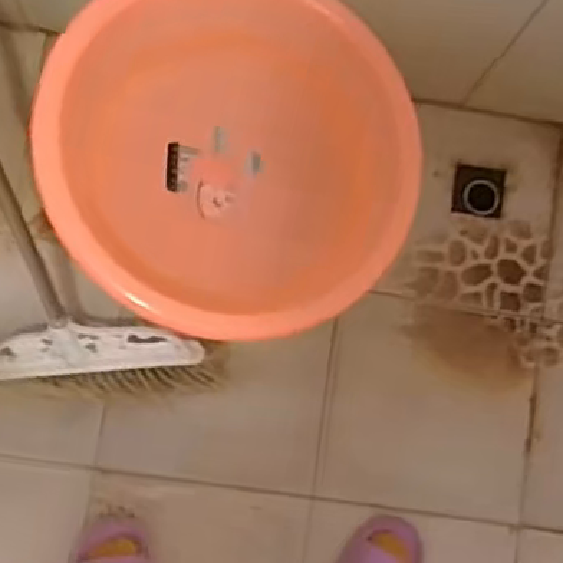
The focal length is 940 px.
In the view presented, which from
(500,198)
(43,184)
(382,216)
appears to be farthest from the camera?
(500,198)

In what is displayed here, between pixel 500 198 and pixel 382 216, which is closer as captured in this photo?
pixel 382 216

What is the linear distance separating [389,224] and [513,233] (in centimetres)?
44.3

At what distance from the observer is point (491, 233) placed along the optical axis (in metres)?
1.297

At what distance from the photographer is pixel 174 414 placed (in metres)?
1.202

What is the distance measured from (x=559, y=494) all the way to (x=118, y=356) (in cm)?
68.4

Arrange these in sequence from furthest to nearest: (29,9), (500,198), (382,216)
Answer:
(500,198), (29,9), (382,216)

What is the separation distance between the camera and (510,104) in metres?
1.270

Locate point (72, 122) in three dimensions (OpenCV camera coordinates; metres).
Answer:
(-0.207, -0.157, 0.948)

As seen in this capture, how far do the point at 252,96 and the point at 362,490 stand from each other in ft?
1.814

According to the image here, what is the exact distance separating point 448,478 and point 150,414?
40.2 cm

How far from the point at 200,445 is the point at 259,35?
20.75 inches

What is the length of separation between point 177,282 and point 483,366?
535 millimetres

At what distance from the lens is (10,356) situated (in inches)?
44.41

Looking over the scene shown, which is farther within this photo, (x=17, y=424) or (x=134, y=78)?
(x=17, y=424)

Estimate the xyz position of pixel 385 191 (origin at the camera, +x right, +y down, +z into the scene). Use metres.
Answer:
(0.101, -0.087, 0.922)

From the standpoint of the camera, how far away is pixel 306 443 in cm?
123.7

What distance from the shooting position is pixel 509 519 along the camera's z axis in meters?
1.230

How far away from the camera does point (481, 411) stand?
1.266 m

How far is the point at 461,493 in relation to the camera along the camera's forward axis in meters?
1.229

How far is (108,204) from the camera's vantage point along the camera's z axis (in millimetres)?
939

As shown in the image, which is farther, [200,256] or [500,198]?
[500,198]

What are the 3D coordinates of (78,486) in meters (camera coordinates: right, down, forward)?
(-0.260, 0.262, 1.200)
